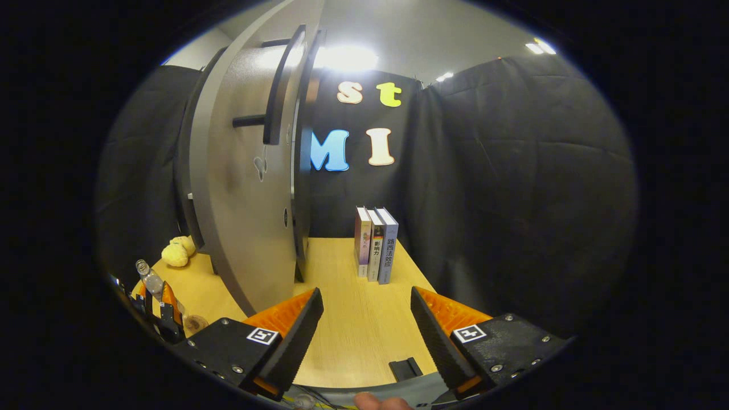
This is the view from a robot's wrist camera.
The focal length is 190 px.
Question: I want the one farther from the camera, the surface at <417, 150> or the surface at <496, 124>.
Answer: surface at <417, 150>

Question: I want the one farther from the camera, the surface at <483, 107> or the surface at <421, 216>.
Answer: surface at <421, 216>

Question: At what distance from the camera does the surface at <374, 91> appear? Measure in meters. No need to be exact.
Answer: 1.03

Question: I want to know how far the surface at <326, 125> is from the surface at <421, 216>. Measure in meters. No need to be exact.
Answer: 0.83

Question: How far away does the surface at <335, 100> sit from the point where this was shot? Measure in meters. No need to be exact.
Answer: 0.96

